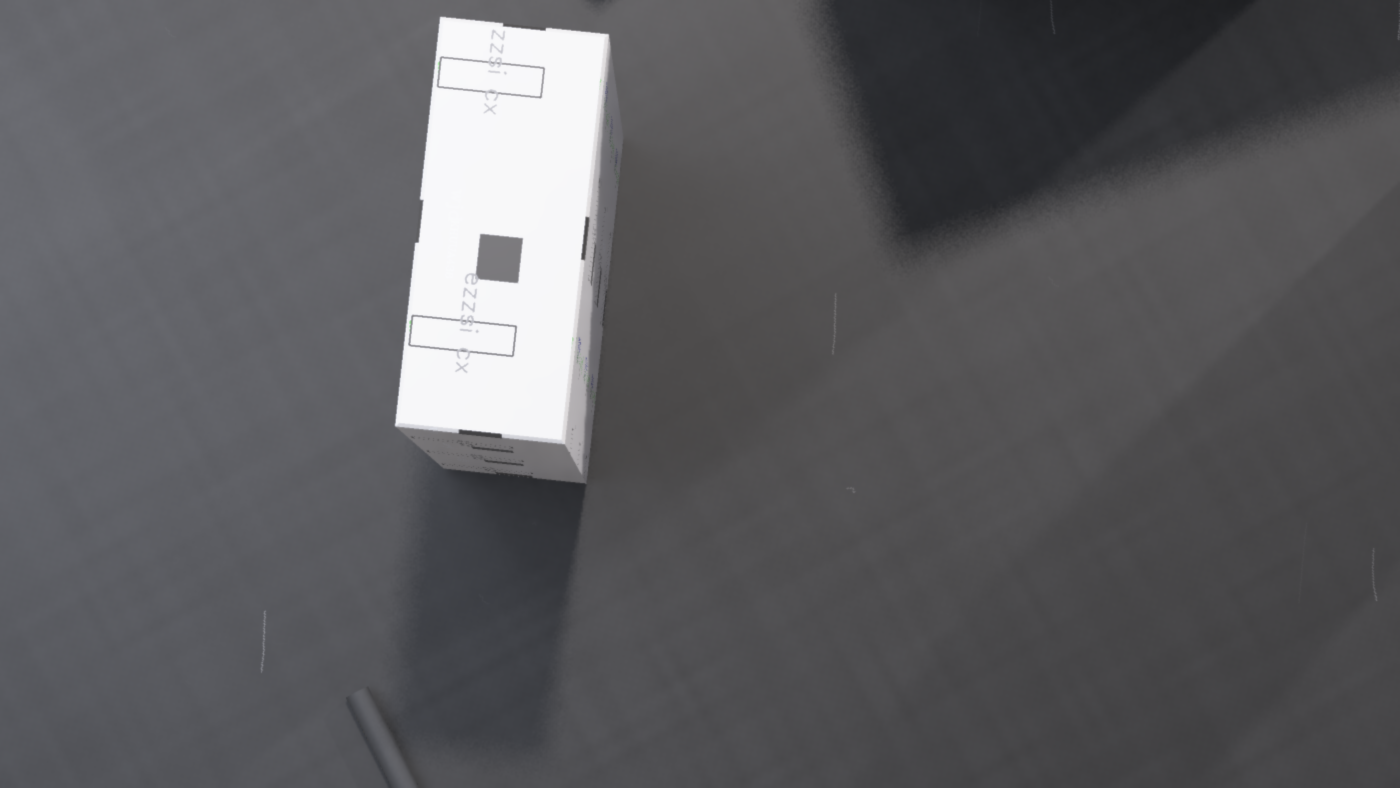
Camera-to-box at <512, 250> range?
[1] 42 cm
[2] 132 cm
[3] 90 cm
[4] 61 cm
3
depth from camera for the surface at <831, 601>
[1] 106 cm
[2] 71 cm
1
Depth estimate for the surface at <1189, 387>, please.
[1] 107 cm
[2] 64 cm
1
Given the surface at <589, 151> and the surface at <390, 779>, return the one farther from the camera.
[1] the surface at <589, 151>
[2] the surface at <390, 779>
2
